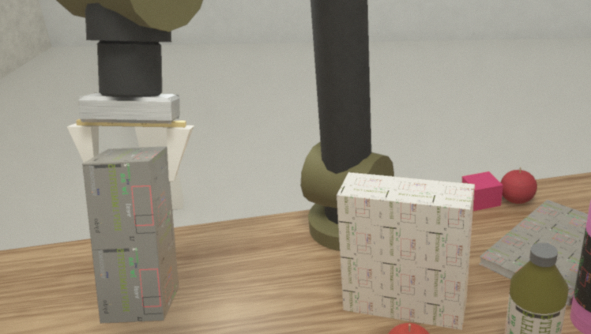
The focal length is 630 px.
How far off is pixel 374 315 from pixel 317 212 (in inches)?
9.52

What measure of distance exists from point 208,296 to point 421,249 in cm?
34.8

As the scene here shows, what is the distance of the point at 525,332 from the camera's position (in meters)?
0.768

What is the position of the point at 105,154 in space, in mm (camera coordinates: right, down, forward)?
(-201, -13, 669)

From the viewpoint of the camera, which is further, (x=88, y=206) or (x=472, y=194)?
(x=472, y=194)

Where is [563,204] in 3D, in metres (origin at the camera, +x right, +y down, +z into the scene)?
(0.476, 0.066, 1.121)

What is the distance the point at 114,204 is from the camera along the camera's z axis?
624mm

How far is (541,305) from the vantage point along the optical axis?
0.740m

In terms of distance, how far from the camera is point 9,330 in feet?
3.109

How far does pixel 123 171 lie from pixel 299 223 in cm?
55.4

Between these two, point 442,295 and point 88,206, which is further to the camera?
point 442,295

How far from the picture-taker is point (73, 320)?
955mm

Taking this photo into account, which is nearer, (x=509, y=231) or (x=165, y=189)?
(x=165, y=189)

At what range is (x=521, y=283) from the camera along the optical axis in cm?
75.4

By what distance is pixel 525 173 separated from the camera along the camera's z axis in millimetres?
1113

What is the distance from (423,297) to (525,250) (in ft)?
0.746

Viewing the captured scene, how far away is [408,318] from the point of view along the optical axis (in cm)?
89.4
